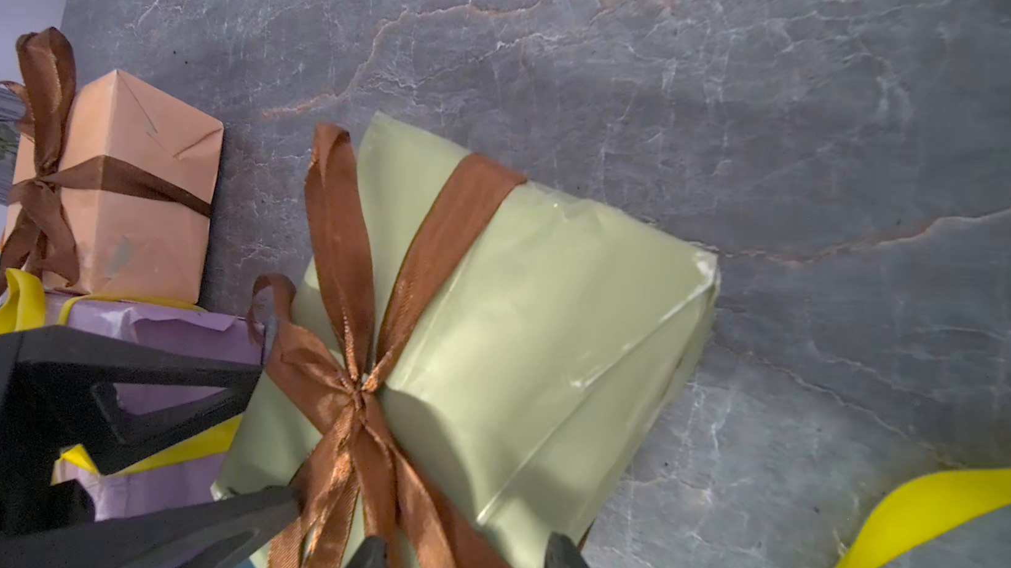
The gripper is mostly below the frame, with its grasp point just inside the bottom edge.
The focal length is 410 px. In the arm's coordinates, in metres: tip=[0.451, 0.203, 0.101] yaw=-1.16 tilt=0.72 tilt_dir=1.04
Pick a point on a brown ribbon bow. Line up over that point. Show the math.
Brown ribbon bow: pixel (357, 462)
Going straight down, the gripper lands at: (491, 538)
Offset right in the picture ≈ -0.042 m
Offset up in the picture ≈ 0.015 m
Picture right, in the arm's axes = (cos(yaw), sin(yaw)) = (cos(-1.16), sin(-1.16)) = (0.399, -0.917)
Picture up, in the arm's axes = (-sin(yaw), cos(yaw)) = (0.917, 0.399)
Move = offset right × picture right + offset up × picture up = -0.042 × (0.399, -0.917) + 0.015 × (0.917, 0.399) = (-0.003, 0.044) m
Target = tip + move = (0.451, 0.203) + (-0.003, 0.044) = (0.448, 0.247) m
Length of the move = √((-0.003)² + 0.044²) = 0.044 m
Lined up already (within 0.02 m)? 0.044 ≥ 0.02, so no
